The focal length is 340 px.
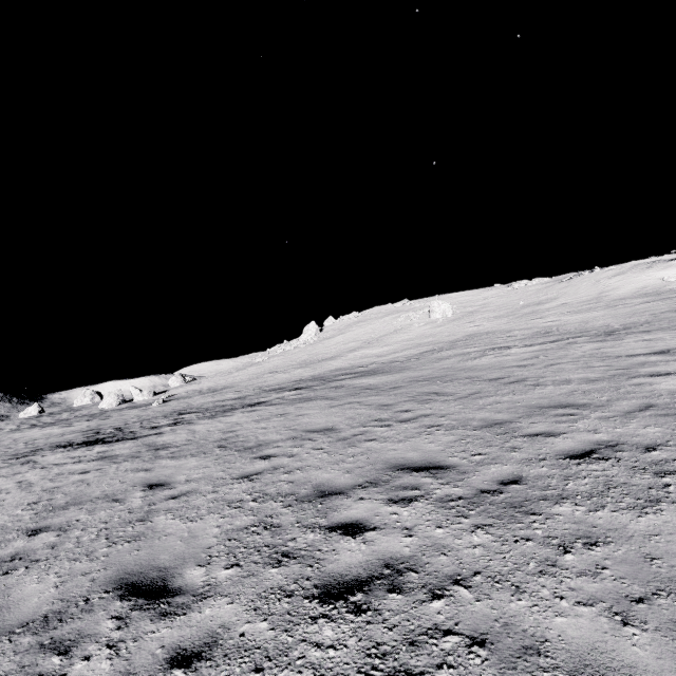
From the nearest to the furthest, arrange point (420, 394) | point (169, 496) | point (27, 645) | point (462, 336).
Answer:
point (27, 645) < point (169, 496) < point (420, 394) < point (462, 336)

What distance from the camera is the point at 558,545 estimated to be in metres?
3.26

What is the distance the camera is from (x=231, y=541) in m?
4.43

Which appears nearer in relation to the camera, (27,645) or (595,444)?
(27,645)

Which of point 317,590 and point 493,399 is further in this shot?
point 493,399

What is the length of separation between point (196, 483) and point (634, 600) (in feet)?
22.5

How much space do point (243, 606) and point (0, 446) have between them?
2962 cm

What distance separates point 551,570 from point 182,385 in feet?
198

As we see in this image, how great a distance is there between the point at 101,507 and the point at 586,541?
7840 mm

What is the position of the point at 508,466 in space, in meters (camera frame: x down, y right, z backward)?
(1.95, 2.59, -5.14)

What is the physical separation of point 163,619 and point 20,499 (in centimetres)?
789

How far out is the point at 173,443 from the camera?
11.5 metres

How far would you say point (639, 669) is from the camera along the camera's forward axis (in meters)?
2.07

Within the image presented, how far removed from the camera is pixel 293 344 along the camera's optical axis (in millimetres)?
55344

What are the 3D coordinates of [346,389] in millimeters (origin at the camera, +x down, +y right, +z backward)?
(2427, 425, -16016)

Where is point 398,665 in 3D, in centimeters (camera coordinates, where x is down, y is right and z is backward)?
(230, 43, -237)

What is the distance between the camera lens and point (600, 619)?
2.43 meters

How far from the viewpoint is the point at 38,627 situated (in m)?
3.44

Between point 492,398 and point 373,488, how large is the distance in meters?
5.54

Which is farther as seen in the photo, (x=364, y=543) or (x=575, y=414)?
(x=575, y=414)

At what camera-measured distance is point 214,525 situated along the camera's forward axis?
4.96m

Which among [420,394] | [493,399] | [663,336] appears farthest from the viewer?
[663,336]

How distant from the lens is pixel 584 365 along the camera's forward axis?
11008 mm
